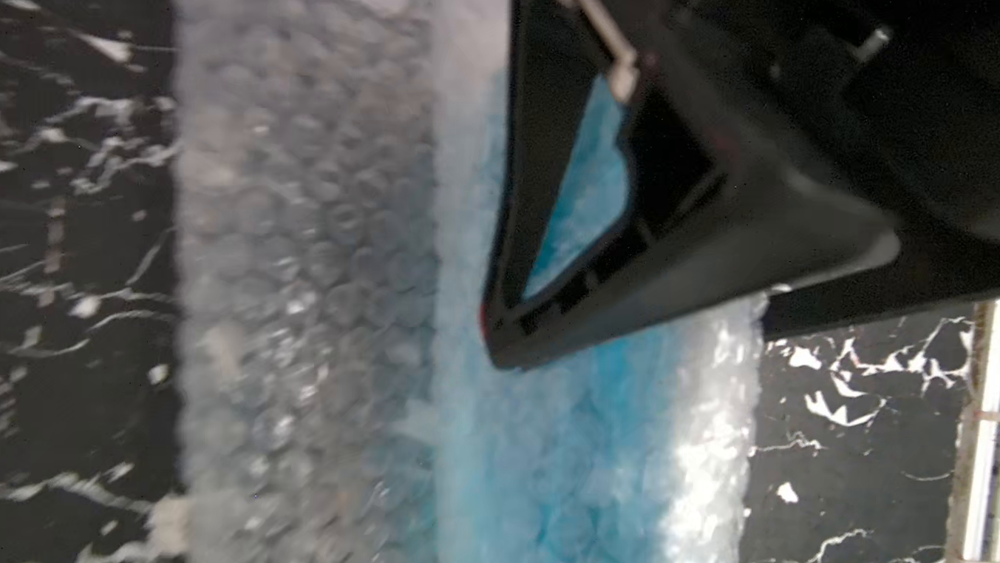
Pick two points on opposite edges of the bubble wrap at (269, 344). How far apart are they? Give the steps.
Physical size ~ 6.7 cm
Endpoints: (180, 345), (430, 343)
Size in pixels = sqrt((430 - 180)**2 + (345 - 343)**2) = 250 px
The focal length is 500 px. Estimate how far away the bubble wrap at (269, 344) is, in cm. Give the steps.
Distance from the camera = focal length * physical size / size in pixels = 500 * 6.7 / 250 = 13.4 cm
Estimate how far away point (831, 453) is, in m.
0.194
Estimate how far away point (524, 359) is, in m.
0.108
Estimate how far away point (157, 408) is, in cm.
13.2
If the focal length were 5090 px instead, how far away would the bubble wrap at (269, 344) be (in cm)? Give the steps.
Distance from the camera = focal length * physical size / size in pixels = 5090 * 6.7 / 250 = 136.4 cm
